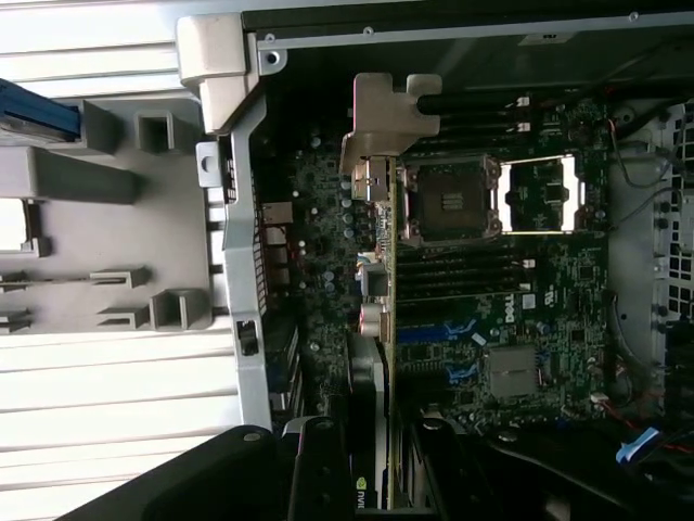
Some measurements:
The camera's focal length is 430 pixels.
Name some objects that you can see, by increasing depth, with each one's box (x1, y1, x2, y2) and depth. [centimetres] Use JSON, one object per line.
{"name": "blue plastic part", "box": [0, 79, 80, 140], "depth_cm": 27.1}
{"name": "blue plastic part", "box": [616, 428, 659, 463], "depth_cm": 31.6}
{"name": "blue plastic part", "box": [446, 363, 478, 385], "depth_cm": 38.5}
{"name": "gray plastic tray", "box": [0, 100, 211, 334], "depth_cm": 38.6}
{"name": "blue plastic part", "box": [396, 319, 477, 344], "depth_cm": 38.7}
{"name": "green motherboard", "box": [395, 102, 608, 432], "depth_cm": 38.8}

